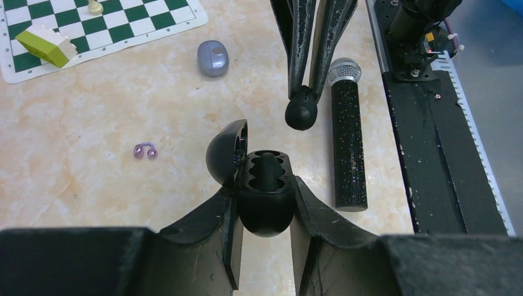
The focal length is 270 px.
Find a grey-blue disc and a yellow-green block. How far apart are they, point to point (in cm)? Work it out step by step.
Grey-blue disc: pixel (213, 58), depth ≈ 41.2 cm
Yellow-green block: pixel (45, 45), depth ≈ 39.7 cm
Offset across the image ≈ 25.2 cm
Depth offset = 41.2 − 39.7 = 1.5 cm
Total distance = √(offset across the image² + depth offset²) = √(25.2² + 1.5²) = 25.2 cm
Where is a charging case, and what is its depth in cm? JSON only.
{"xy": [266, 209], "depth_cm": 9.9}
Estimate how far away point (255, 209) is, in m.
0.099
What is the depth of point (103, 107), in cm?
39.5
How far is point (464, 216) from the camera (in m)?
0.348
